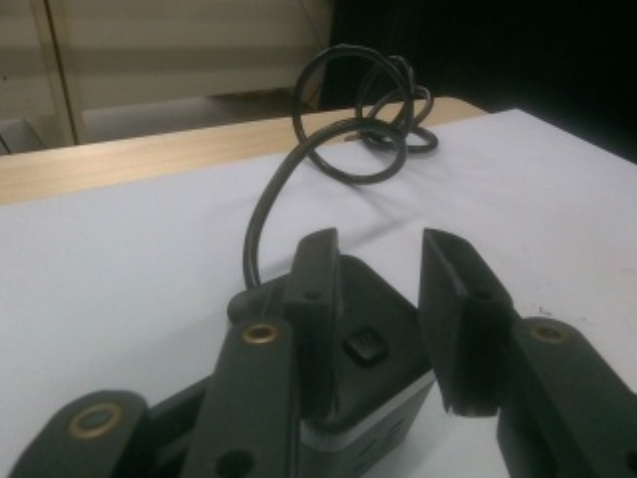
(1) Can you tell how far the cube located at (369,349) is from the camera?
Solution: About 13.5cm.
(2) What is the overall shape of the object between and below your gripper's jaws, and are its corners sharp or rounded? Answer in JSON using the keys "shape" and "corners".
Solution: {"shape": "box", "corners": "rounded"}
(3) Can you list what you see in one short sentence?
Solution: I see my dark gripper, a black and grey device with a button-like square on top, a looped black cable, and a white surface with a wooden edge behind it.
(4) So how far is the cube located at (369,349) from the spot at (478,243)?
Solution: About 19.0cm.
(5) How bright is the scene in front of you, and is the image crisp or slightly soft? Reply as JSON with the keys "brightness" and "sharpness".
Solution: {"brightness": "dim", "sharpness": "slightly soft"}
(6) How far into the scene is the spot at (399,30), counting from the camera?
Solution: About 113.2cm.
